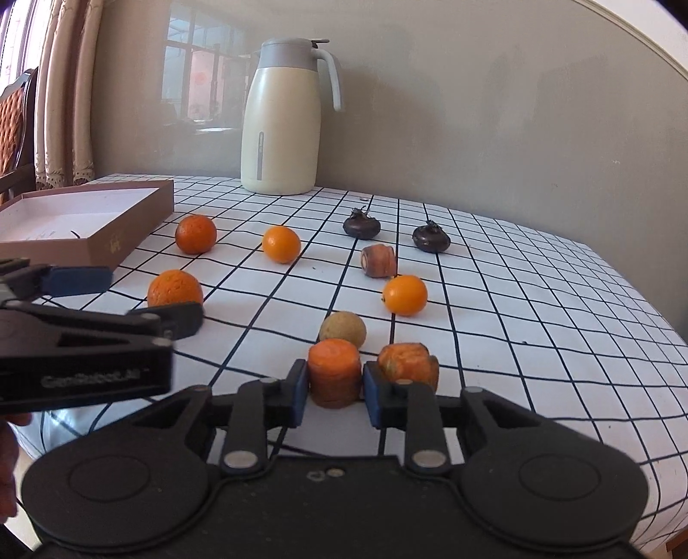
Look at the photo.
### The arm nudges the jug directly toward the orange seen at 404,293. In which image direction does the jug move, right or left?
right

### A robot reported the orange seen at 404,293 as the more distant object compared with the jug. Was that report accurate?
no

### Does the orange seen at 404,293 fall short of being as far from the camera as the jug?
yes

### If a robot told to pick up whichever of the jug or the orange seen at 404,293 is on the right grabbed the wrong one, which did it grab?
the jug

